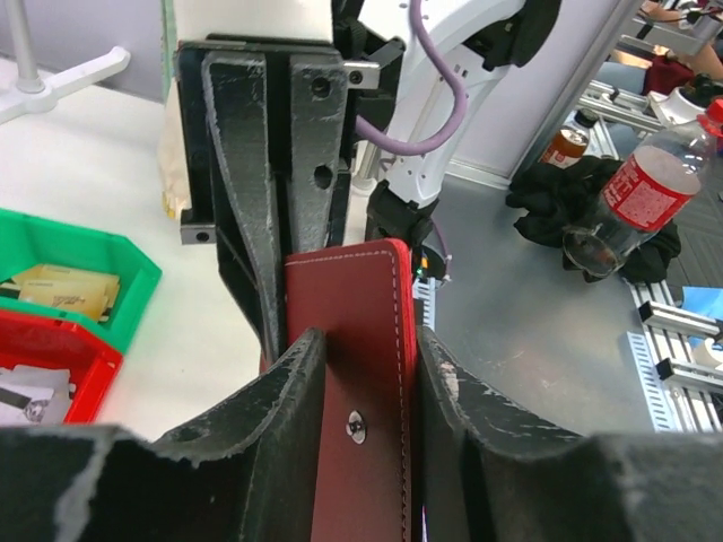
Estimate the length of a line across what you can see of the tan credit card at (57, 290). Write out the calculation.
Actual size ≈ 9.5 cm
Edges: (25, 281), (107, 304)
Apparent size = √((107 - 25)² + (304 - 281)²) = 85 px
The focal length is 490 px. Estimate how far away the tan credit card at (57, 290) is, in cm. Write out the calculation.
Depth = focal length × actual size / apparent size = 490 × 9.5 / 85 = 54.8 cm
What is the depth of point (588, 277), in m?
0.846
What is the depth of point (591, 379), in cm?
71.7
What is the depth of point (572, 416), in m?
0.667
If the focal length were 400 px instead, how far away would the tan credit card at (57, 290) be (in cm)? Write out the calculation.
Depth = focal length × actual size / apparent size = 400 × 9.5 / 85 = 44.7 cm
